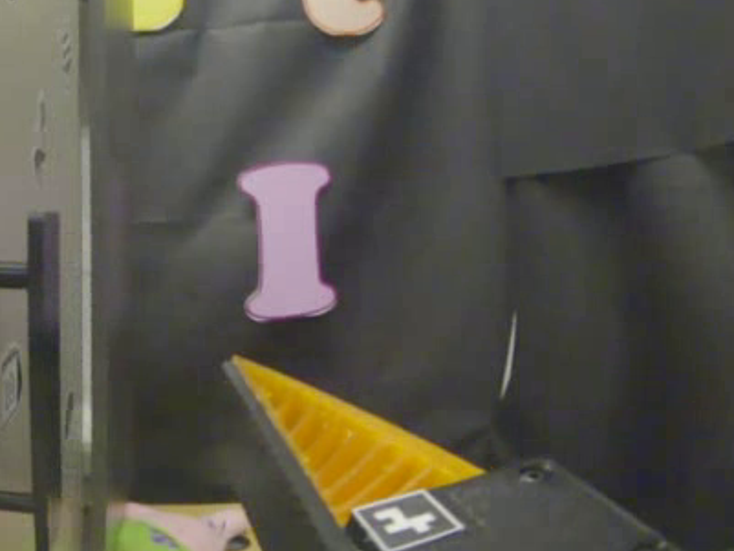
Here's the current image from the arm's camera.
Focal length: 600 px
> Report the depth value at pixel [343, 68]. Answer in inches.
41.8 inches.
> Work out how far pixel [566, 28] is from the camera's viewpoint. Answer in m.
0.952 meters.
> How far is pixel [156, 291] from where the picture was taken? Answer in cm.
98.4 centimeters.
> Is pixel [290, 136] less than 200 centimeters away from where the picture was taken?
Yes.
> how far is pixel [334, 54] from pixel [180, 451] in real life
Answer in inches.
34.9 inches.
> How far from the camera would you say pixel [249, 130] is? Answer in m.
1.010 meters.
